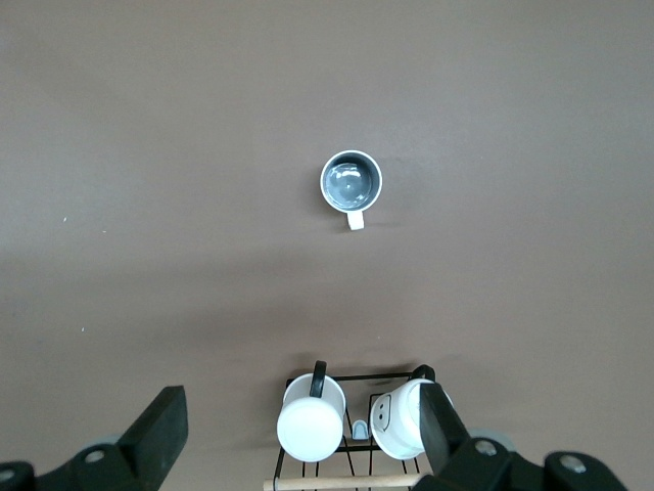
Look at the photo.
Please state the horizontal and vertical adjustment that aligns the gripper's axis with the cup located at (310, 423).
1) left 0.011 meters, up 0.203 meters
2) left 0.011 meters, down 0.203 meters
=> 2)
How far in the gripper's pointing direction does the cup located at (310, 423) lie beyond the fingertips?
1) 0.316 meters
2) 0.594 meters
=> 1)
